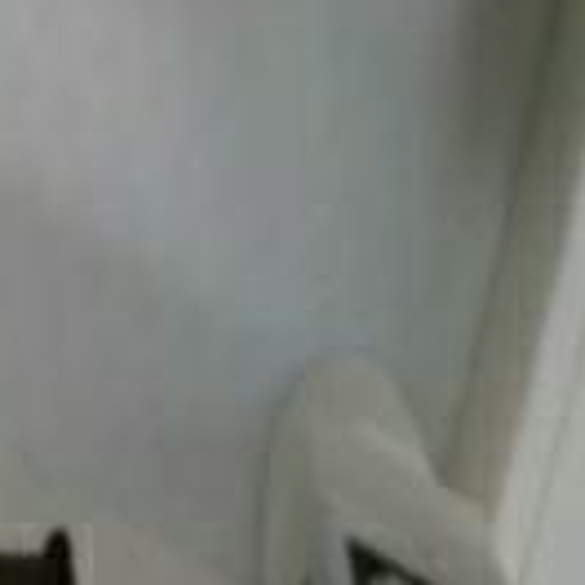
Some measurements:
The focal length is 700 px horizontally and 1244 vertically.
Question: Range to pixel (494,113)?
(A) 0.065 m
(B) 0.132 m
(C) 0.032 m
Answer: B

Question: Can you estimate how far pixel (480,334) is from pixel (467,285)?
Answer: 0.006 m.

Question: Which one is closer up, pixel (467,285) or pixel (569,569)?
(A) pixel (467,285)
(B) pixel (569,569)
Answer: B

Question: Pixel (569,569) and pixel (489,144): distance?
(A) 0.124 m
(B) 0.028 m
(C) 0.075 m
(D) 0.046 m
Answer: D

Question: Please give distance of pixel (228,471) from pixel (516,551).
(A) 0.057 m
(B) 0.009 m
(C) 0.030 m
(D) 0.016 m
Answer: A

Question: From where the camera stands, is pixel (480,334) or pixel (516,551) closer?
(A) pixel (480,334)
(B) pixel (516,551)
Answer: B

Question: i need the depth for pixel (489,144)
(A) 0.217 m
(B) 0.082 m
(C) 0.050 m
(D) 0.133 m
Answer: D

